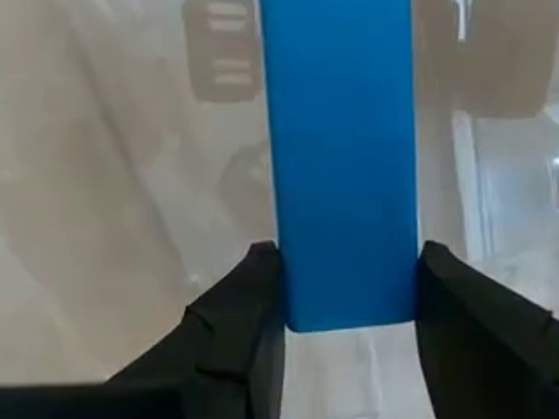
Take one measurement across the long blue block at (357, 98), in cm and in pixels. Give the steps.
Actual span ≈ 2.3 cm
Opposite edges: (268, 103), (413, 96)
Span in pixels = √((413 - 268)² + (103 - 96)²) = 145 px
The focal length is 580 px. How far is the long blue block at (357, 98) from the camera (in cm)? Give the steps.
Depth = focal length × actual span / span in pixels = 580 × 2.3 / 145 = 9.2 cm
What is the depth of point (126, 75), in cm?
16.0
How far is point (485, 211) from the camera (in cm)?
16.7
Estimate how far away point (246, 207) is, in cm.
17.2
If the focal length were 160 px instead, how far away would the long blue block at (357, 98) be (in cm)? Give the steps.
Depth = focal length × actual span / span in pixels = 160 × 2.3 / 145 = 2.5 cm
